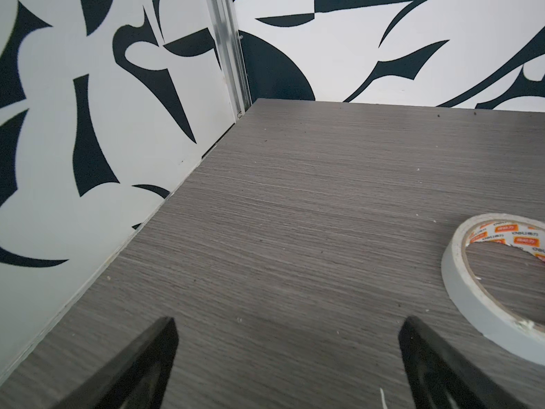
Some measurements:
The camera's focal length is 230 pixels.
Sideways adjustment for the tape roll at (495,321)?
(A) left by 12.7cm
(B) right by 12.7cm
B

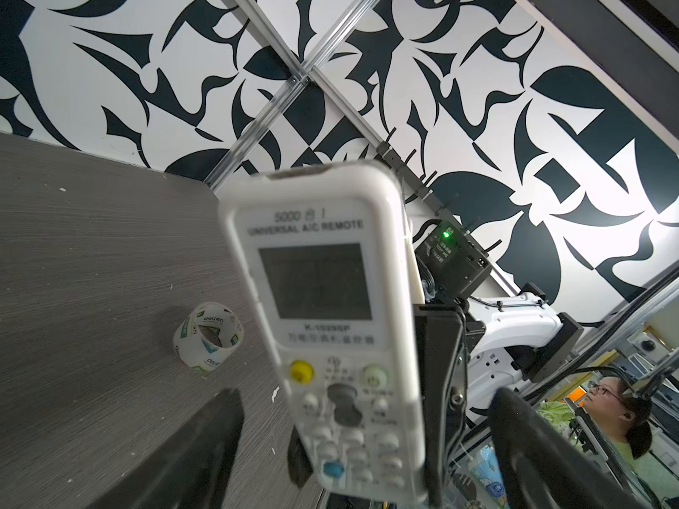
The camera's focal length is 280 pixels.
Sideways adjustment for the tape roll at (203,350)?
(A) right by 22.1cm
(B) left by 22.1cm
B

